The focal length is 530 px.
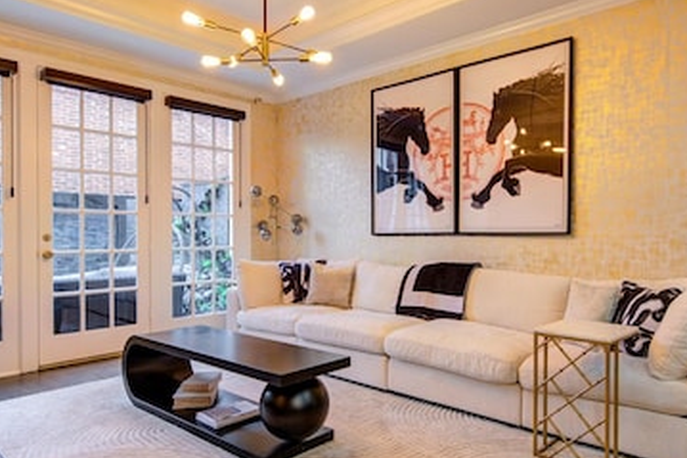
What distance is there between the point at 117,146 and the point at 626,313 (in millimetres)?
4156

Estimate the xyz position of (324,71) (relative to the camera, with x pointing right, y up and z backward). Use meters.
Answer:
(-0.18, 1.53, -5.05)

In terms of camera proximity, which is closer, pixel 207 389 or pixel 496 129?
pixel 207 389

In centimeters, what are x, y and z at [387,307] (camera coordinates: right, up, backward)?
(36, -62, -426)

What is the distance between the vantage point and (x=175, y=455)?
263cm

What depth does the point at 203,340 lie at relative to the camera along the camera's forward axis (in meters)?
3.15

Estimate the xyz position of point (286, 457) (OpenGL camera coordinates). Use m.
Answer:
(-0.26, -1.07, -2.53)

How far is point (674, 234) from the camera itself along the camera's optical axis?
122 inches

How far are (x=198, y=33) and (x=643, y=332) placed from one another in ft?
12.8

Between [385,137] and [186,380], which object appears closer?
[186,380]

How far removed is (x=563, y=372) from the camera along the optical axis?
2.65 metres

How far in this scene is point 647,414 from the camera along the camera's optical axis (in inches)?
97.4

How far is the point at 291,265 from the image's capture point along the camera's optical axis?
15.9 feet

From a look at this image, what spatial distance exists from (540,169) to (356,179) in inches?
74.8

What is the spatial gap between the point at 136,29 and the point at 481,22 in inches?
104

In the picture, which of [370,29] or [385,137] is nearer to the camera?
[370,29]

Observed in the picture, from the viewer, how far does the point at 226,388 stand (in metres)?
3.80

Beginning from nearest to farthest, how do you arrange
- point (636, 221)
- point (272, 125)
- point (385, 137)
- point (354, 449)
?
point (354, 449), point (636, 221), point (385, 137), point (272, 125)

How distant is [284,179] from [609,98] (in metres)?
3.51

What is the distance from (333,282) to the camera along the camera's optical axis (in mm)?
4579

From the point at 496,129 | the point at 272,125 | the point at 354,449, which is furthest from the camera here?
the point at 272,125

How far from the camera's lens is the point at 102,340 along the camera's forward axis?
460 cm

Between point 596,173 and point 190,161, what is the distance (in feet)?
12.0
